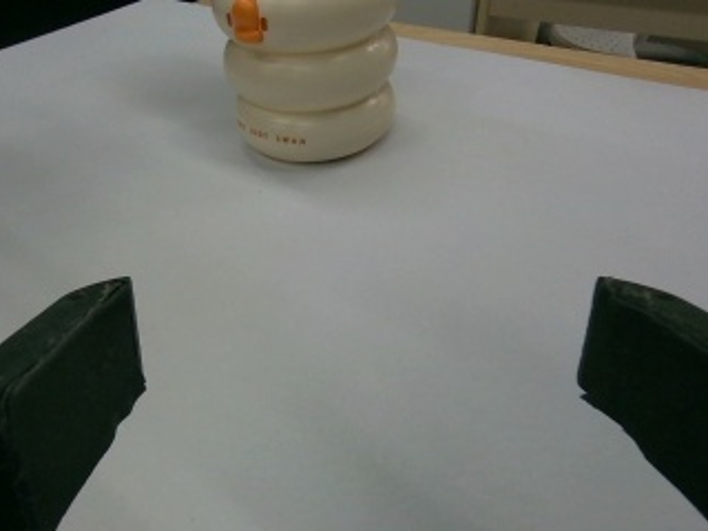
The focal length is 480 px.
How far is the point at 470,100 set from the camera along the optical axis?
0.349 meters

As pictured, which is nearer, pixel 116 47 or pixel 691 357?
pixel 691 357

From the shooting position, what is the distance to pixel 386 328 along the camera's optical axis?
199mm

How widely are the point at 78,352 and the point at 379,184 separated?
22.3cm

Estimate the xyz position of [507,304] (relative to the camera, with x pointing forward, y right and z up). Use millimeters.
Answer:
(208, 64, -16)

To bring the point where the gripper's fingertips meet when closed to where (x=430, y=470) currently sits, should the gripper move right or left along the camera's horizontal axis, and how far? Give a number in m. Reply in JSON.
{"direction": "right", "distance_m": 0.025}

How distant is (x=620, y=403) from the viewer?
8.7 centimetres

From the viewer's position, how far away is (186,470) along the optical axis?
15.6cm

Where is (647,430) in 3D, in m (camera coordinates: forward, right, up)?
(0.083, 0.048, -0.027)

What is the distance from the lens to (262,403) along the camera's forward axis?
0.571 feet

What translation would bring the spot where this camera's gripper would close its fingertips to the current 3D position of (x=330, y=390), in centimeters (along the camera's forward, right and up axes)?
(6.5, -0.8, -4.0)

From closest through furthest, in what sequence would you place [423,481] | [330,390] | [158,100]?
[423,481]
[330,390]
[158,100]

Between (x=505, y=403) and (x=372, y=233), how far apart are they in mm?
105

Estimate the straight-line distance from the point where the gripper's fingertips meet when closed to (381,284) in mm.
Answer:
105

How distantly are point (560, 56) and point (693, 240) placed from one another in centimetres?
26.2

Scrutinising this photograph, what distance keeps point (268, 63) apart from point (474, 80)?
190 mm

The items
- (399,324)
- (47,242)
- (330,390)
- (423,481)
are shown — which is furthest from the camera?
(47,242)

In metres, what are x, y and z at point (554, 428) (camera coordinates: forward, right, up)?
(0.167, 0.067, -0.055)

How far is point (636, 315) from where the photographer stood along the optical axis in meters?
0.082

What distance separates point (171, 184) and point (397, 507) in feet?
0.714

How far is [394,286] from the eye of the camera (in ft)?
0.710

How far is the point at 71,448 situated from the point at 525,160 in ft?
0.913

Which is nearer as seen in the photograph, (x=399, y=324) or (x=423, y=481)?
(x=423, y=481)

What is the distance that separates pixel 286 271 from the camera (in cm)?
22.5

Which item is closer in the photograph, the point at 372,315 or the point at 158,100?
the point at 372,315

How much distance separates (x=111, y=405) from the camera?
76 mm

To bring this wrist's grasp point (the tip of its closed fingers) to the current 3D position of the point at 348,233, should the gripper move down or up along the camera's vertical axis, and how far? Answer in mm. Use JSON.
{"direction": "up", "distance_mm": 23}
